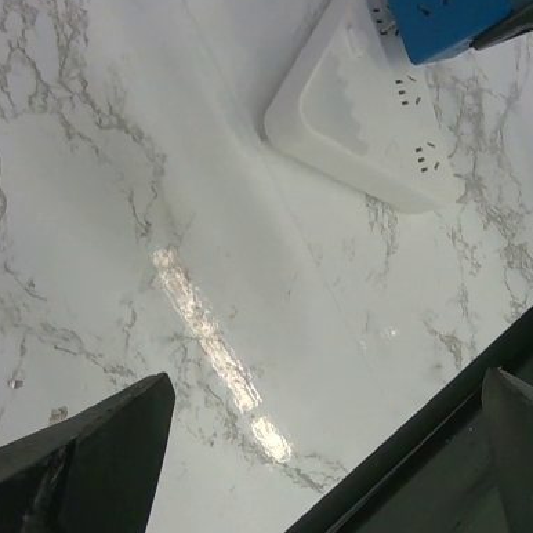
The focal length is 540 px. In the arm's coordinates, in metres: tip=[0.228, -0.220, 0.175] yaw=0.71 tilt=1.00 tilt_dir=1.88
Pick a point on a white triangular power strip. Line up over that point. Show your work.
White triangular power strip: at (352, 115)
Going straight down, the gripper lands at: (170, 350)
Offset right in the image ≈ 0.088 m
Offset up in the image ≈ 0.129 m
Image right, in the arm's axes = (cos(yaw), sin(yaw)) = (cos(0.71), sin(0.71)) = (0.758, 0.652)
Image up, in the arm's axes = (-sin(yaw), cos(yaw)) = (-0.652, 0.758)
Move = offset right × image right + offset up × image up = 0.088 × (0.758, 0.652) + 0.129 × (-0.652, 0.758) = (-0.017, 0.155) m
Target = tip + move = (0.228, -0.220) + (-0.017, 0.155) = (0.211, -0.065) m
Length of the move = √((-0.017)² + 0.155²) = 0.156 m
Lined up already (within 0.02 m)? 0.156 ≥ 0.02, so no
